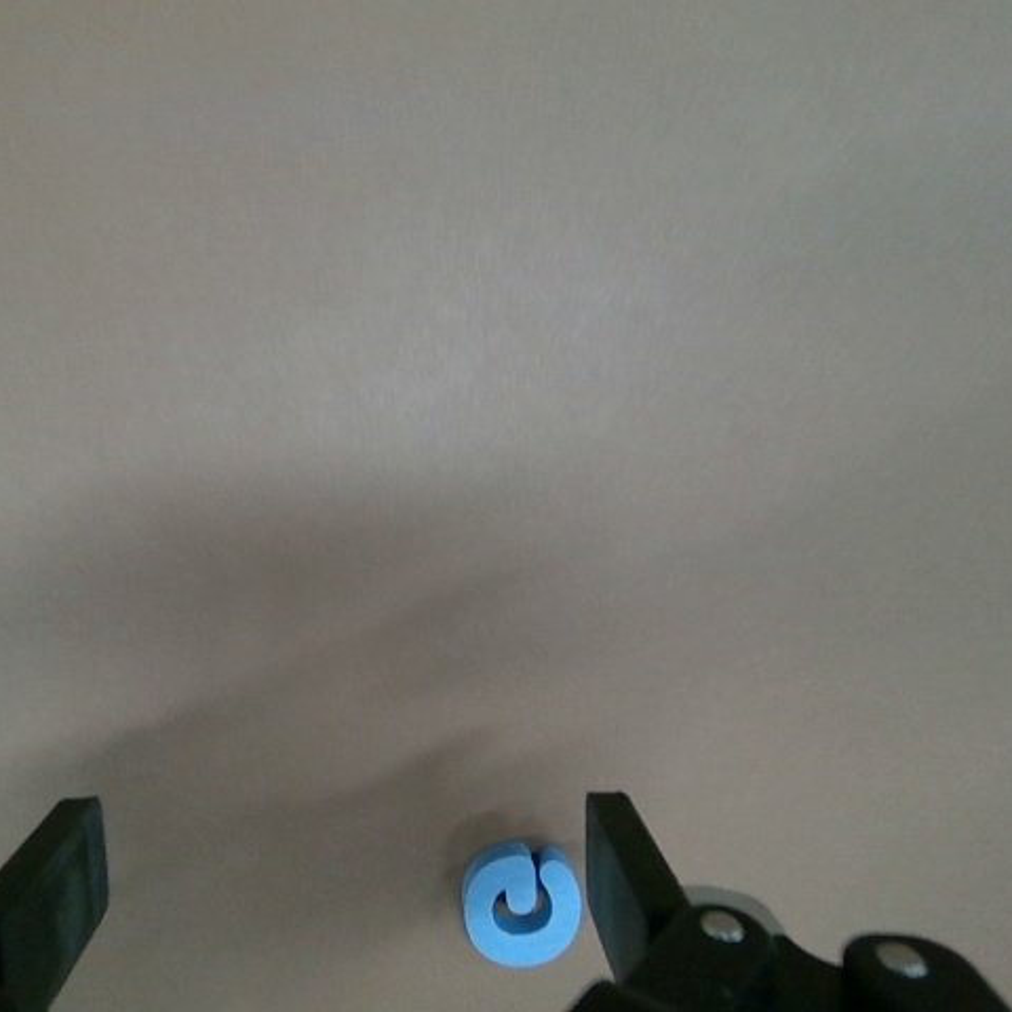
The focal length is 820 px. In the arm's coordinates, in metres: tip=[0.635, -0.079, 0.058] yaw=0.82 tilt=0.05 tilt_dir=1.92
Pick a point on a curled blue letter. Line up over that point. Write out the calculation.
Curled blue letter: at (519, 894)
Where the gripper would land: (353, 723)
Offset right in the image ≈ 0.043 m
Offset up in the image ≈ -0.046 m
Image right, in the arm's axes = (cos(yaw), sin(yaw)) = (cos(0.82), sin(0.82)) = (0.682, 0.731)
Image up, in the arm's axes = (-sin(yaw), cos(yaw)) = (-0.731, 0.682)
Move = offset right * image right + offset up * image up = 0.043 * (0.682, 0.731) + (-0.046) * (-0.731, 0.682) = (0.063, 0.000) m
Target = tip + move = (0.635, -0.079) + (0.063, 0.000) = (0.698, -0.079) m
Length of the move = sqrt(0.063^2 + 0.000^2) = 0.063 m
Lined up already (within 0.02 m)? 0.063 >= 0.02, so no
